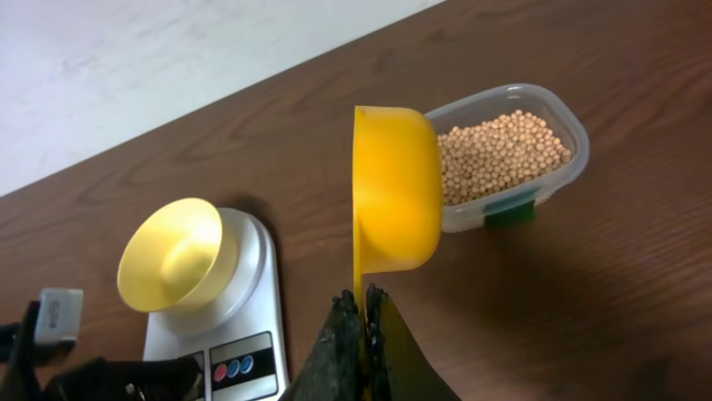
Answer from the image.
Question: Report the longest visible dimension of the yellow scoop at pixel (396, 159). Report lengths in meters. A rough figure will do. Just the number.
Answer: 0.05

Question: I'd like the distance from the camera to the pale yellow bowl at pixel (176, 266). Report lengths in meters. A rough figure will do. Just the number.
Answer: 0.39

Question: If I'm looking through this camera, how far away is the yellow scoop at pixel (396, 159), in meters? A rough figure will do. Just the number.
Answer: 0.10

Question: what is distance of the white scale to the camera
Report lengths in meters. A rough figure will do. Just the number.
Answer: 0.35

